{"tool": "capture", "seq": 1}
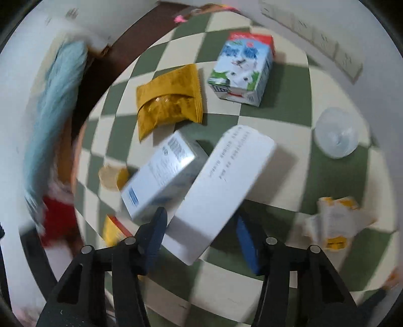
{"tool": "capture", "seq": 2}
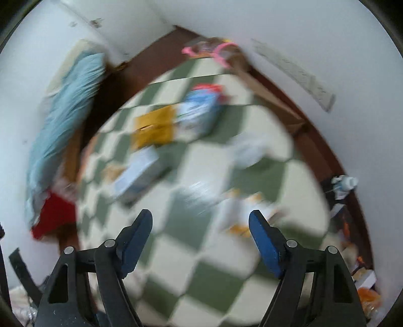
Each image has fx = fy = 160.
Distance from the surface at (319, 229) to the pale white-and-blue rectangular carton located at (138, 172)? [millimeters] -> Looks like 264 mm.
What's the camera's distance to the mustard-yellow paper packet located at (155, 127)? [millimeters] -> Looks like 249 mm.
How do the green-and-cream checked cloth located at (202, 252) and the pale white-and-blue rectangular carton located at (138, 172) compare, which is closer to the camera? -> It looks like the green-and-cream checked cloth is nearer.
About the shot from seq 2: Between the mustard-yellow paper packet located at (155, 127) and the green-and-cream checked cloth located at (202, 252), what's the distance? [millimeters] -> Straight line: 207 mm.
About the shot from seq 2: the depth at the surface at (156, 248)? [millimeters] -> Approximately 218 mm.
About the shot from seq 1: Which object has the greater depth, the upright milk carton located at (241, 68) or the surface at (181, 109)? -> It would be the surface at (181, 109).
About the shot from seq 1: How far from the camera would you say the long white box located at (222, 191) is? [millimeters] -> I'd say 99 mm.
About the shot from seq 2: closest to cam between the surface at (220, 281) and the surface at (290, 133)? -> The surface at (220, 281), I think.
